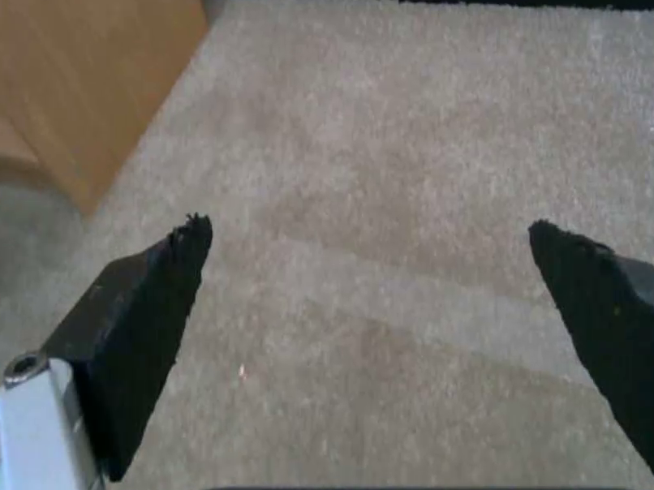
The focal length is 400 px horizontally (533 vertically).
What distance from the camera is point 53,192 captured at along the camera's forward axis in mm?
535

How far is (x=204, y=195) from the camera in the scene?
49.2cm

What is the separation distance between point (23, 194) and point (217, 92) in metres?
0.280

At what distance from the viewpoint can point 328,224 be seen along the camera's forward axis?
0.442 meters

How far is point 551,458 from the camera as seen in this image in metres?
0.303

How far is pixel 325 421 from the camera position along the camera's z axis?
1.130 feet

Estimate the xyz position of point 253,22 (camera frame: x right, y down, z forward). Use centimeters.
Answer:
(-12.3, -28.2, 66.2)

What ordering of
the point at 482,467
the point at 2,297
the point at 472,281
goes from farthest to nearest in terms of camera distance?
1. the point at 2,297
2. the point at 472,281
3. the point at 482,467

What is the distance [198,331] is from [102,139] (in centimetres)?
25.9

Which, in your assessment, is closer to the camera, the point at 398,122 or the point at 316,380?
the point at 316,380

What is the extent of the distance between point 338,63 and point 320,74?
0.030 meters

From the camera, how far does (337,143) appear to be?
498 mm

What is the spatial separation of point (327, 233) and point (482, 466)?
0.740 ft

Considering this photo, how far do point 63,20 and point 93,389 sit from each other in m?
0.500

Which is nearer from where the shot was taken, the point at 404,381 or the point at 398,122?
the point at 404,381

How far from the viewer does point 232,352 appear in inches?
15.28

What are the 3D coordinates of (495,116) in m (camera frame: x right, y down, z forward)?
(0.209, -0.120, 0.478)

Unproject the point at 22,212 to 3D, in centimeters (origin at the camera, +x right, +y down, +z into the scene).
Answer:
(-39.9, -3.3, 52.7)

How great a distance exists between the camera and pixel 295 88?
0.562 m

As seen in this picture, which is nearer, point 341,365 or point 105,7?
point 341,365

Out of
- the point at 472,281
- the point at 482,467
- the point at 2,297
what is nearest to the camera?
the point at 482,467

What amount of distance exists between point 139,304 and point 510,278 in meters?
0.360

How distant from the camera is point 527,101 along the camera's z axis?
1.578ft
